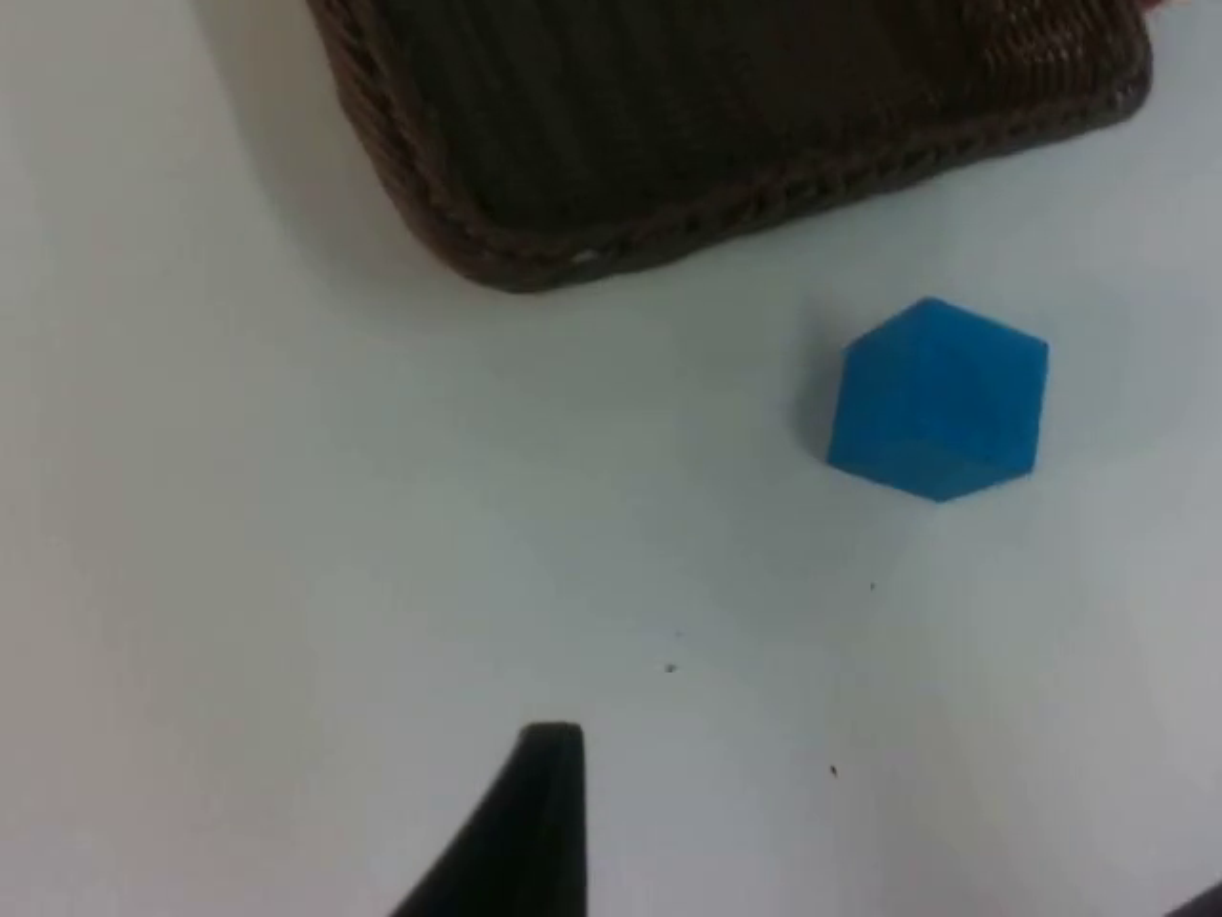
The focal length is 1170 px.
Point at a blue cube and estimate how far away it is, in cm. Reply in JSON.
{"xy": [940, 409], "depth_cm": 37.5}
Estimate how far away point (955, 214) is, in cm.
46.0
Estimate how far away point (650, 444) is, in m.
0.392
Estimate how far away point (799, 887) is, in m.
0.373
